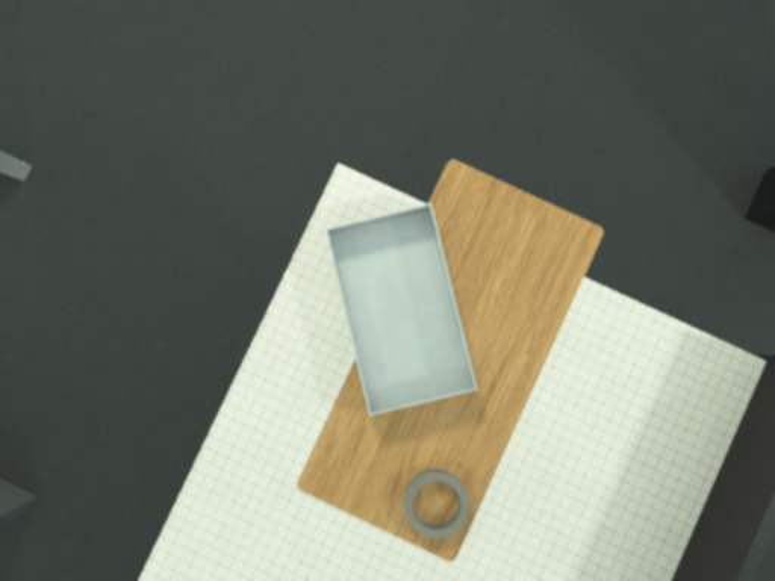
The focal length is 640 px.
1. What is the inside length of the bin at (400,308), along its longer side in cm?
29 cm
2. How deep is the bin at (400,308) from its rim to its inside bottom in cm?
5 cm
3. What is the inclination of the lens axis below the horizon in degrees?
87 deg
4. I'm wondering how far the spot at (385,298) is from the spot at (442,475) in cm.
29 cm
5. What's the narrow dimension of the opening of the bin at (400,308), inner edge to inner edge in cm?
16 cm
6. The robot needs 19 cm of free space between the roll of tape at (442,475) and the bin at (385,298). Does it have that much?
no
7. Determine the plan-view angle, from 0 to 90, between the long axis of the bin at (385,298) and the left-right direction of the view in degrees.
76 deg
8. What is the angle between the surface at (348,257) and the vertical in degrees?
90 deg
